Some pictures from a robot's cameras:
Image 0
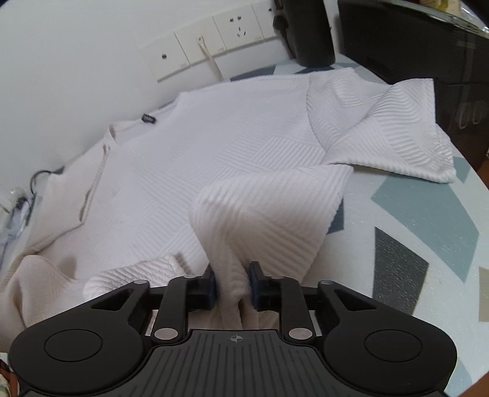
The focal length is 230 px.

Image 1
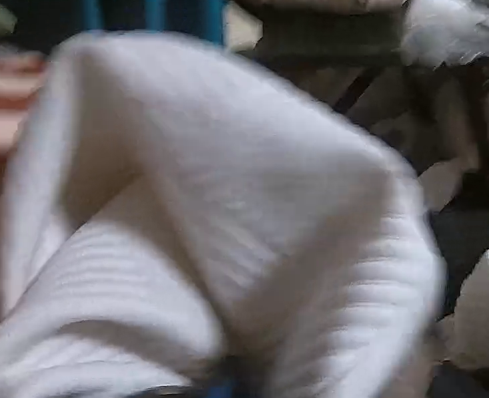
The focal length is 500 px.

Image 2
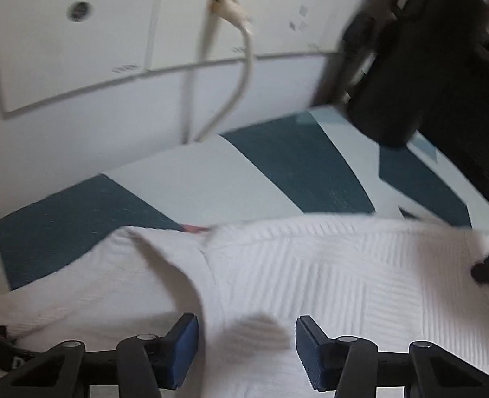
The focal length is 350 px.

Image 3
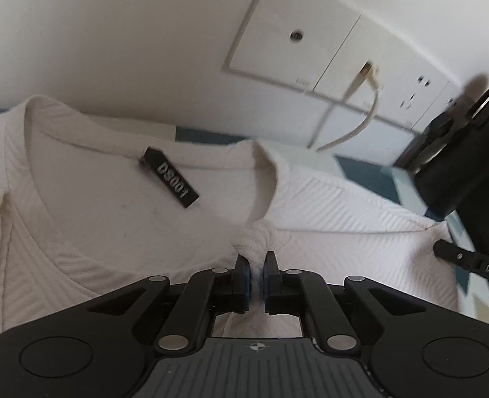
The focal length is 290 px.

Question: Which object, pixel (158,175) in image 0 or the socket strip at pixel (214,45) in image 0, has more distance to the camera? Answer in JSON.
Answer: {"estimate": "socket strip at pixel (214,45) in image 0"}

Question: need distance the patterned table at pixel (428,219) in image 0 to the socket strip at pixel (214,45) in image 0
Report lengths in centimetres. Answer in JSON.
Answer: {"estimate_cm": 49.5}

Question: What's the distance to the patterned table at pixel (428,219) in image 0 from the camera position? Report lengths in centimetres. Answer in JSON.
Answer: {"estimate_cm": 15.2}

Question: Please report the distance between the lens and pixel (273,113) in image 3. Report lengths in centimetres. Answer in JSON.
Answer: {"estimate_cm": 26.1}

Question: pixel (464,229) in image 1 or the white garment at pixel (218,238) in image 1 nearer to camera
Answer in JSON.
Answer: {"estimate": "white garment at pixel (218,238) in image 1"}

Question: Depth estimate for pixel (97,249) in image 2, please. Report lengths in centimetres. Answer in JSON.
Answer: {"estimate_cm": 16.6}

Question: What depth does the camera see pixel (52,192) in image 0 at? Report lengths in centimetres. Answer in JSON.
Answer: {"estimate_cm": 38.9}

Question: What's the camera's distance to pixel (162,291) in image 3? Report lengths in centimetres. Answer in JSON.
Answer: {"estimate_cm": 8.7}

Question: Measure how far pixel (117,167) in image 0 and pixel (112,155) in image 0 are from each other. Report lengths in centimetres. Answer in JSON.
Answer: {"estimate_cm": 6.5}

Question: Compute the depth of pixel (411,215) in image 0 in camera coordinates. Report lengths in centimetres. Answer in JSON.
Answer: {"estimate_cm": 16.1}

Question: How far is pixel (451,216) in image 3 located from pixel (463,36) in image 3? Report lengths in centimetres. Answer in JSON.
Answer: {"estimate_cm": 27.3}

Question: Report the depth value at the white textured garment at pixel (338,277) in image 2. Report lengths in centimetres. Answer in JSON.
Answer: {"estimate_cm": 19.7}

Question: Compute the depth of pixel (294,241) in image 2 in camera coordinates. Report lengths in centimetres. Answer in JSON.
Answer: {"estimate_cm": 20.6}

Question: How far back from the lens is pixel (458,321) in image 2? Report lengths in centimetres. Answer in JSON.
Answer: {"estimate_cm": 19.9}

